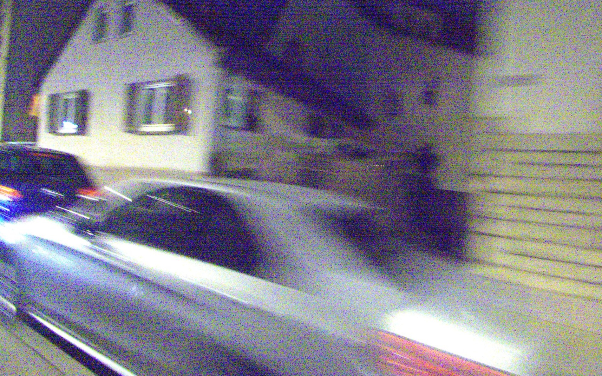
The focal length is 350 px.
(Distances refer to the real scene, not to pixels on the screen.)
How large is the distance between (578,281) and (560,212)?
849mm

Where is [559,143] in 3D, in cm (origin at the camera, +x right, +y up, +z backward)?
(335, 56, -433)

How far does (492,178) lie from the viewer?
477 cm

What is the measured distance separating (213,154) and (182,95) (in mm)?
1563

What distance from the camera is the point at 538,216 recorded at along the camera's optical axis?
4.45m

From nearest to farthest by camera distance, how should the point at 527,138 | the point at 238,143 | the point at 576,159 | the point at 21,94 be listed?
1. the point at 576,159
2. the point at 527,138
3. the point at 238,143
4. the point at 21,94

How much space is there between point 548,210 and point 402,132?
1174 cm

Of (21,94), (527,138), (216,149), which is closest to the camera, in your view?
(527,138)

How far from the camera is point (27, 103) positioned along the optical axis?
15.1 metres

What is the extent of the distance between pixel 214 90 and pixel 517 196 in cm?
645

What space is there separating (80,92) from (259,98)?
5.93 metres

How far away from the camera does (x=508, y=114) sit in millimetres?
4702

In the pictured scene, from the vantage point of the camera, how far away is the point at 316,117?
1157cm

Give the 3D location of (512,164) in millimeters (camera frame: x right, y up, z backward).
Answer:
(2908, 308, -4621)

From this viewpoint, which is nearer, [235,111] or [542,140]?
[542,140]

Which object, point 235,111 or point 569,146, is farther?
point 235,111

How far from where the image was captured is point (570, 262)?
4247 millimetres

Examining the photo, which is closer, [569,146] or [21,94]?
[569,146]

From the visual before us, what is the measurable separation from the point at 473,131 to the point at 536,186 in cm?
1417

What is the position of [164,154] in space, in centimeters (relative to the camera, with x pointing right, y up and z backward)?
(-340, 80, -883)

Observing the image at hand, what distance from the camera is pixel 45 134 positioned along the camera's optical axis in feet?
41.2

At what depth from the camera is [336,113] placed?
12.2 metres

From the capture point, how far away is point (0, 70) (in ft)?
48.7
